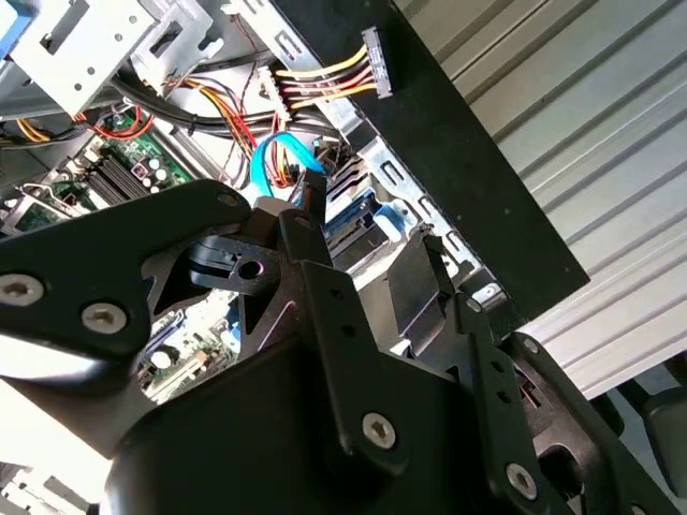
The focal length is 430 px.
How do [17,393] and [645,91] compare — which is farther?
[645,91]

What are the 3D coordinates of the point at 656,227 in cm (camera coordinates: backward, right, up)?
(-36.8, 27.6, 2.4)

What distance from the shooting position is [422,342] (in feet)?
0.40

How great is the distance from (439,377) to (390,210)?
5.04 inches

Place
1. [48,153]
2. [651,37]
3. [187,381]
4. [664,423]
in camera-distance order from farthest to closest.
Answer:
1. [664,423]
2. [187,381]
3. [48,153]
4. [651,37]

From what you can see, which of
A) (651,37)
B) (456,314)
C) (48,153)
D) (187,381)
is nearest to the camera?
(456,314)

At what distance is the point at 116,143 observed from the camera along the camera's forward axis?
0.34 m

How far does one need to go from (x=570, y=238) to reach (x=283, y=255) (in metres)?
0.35

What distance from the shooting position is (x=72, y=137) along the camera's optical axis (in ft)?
1.09

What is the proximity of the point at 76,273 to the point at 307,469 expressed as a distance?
0.157 ft

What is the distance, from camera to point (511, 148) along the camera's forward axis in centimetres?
35.0

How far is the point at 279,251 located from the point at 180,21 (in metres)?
0.23

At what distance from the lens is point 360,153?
0.627 ft

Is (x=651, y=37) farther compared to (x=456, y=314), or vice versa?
(x=651, y=37)

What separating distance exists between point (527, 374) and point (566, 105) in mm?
297

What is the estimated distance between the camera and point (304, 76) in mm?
171

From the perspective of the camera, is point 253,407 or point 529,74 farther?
point 529,74

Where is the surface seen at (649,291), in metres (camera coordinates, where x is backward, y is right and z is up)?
(-0.392, 0.287, -0.033)

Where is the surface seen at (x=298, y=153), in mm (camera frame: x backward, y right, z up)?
(-243, -24, 58)

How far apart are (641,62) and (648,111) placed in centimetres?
3.8

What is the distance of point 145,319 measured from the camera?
0.223 feet

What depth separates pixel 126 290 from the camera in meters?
0.07

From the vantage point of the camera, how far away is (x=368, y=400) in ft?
0.22
